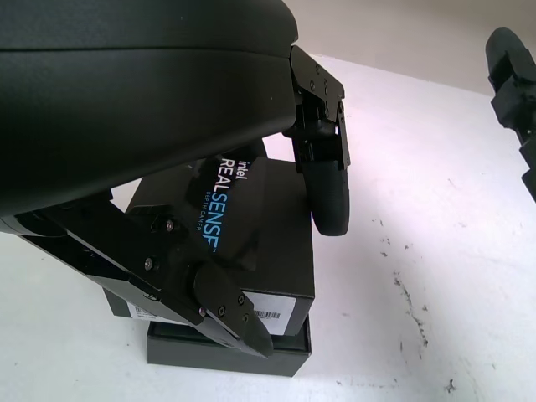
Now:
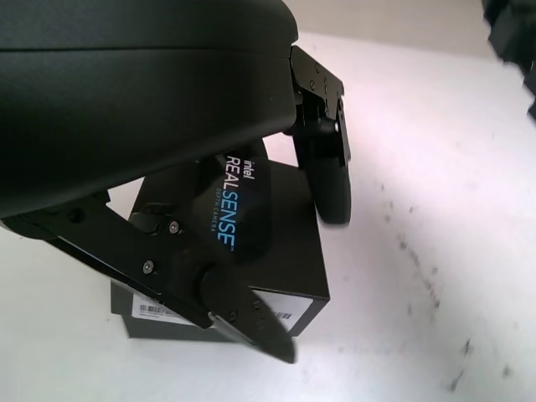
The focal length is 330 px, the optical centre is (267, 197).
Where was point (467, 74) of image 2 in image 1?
[464, 111]
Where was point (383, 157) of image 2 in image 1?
[382, 193]
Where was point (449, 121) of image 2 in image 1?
[445, 158]
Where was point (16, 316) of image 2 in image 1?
[38, 338]
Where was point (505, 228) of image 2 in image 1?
[490, 269]
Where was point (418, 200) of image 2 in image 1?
[413, 238]
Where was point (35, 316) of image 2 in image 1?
[57, 339]
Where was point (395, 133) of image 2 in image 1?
[395, 169]
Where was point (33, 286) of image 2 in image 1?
[54, 307]
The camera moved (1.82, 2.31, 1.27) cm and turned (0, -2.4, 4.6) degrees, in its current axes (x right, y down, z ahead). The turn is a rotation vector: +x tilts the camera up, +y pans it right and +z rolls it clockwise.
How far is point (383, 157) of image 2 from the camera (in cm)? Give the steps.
Match in image 1: (382, 193)
Lens distortion: small
Corrected for the turn = (382, 193) rotated by (0, 2.4, -4.6) degrees = (397, 183)
Parallax in y = 183 − 157 = 26 px
Pixels from centre = 183 − 197 = -14 px
Depth = (focal length × move down − pixels from centre × move ahead) ÷ parallax = (330 × 2.31 − (-14) × 1.27) ÷ 26 = (762.3 − (-17.78)) ÷ 26 = 780.08 ÷ 26 = 30.0 cm
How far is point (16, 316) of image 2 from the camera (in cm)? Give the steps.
Match in image 1: (38, 338)
Lens distortion: small
Corrected for the turn = (38, 338) rotated by (0, 2.4, -4.6) degrees = (69, 351)
Parallax in x = 69 − 16 = 53 px
Pixels from centre = 69 − 267 = -198 px
Depth = (focal length × move right − pixels from centre × move ahead) ÷ parallax = (330 × 1.82 − (-198) × 1.27) ÷ 53 = (600.6 − (-251.46)) ÷ 53 = 852.06 ÷ 53 = 16.1 cm
